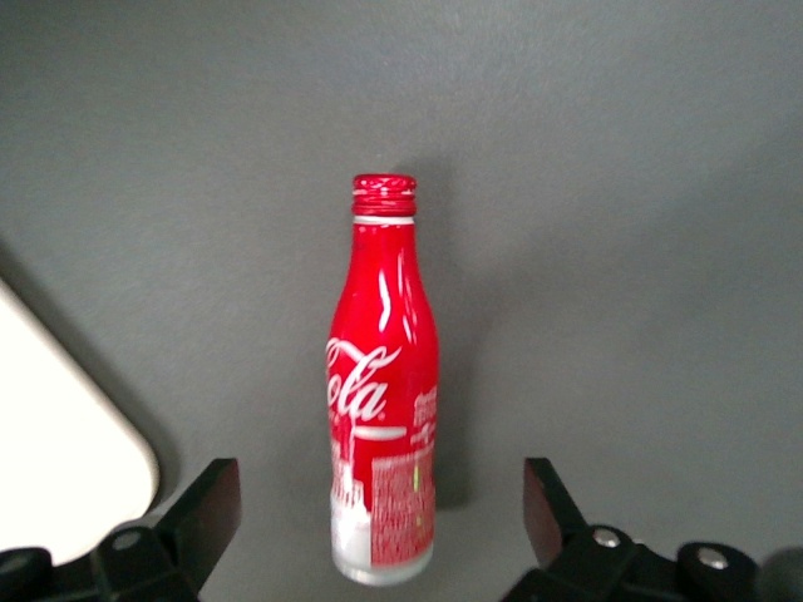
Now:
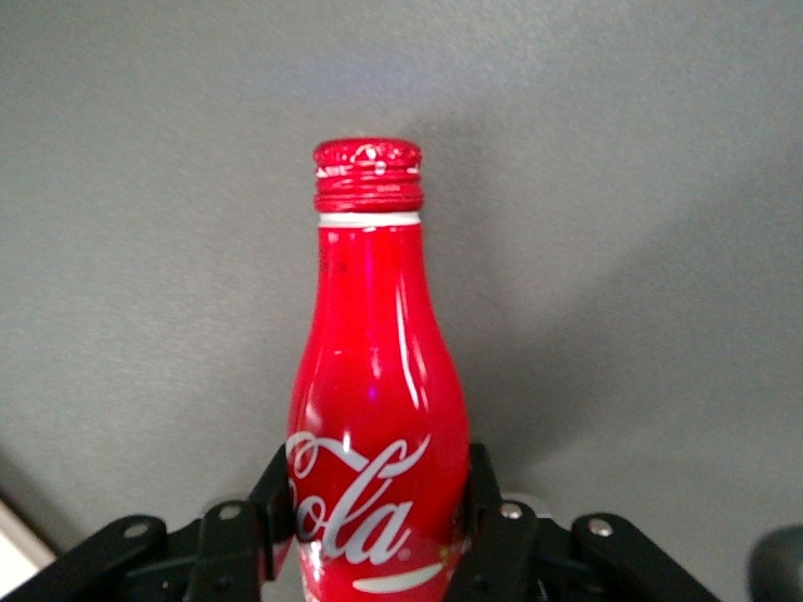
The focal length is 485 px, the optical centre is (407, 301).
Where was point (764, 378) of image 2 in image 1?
[632, 324]
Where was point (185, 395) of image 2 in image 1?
[248, 328]
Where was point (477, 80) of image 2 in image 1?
[454, 125]
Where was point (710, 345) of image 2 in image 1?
[598, 301]
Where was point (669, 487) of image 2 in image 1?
[572, 396]
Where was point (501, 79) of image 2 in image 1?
[469, 125]
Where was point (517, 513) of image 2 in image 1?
on the gripper
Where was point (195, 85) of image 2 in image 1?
[269, 118]
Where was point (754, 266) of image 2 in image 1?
[625, 251]
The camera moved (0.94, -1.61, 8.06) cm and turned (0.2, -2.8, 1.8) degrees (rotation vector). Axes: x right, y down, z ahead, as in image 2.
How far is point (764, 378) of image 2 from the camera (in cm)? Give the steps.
In image 1: (632, 324)
Lens distortion: small
Without the rotation = (632, 324) rotated by (-0.2, 2.8, -1.8) degrees = (662, 319)
Shift in x = 662 - 764 = -102 px
Pixels from centre = 662 - 407 = 255 px
Depth = (focal length · move right - pixels from centre · move ahead) / shift = (485 · 0.94 - 255 · 8.06) / (-102) = (455.9 - 2055.3) / (-102) = -1599.4 / (-102) = 15.7 cm
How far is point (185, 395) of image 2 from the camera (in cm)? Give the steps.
In image 1: (248, 328)
Lens distortion: small
Without the rotation = (248, 328) rotated by (-0.2, 2.8, -1.8) degrees = (275, 334)
Shift in x = 275 - 185 = 90 px
Pixels from centre = 275 - 407 = -132 px
Depth = (focal length · move right - pixels from centre · move ahead) / shift = (485 · 0.94 - (-132) · 8.06) / 90 = (455.9 - (-1063.92)) / 90 = 1519.82 / 90 = 16.9 cm
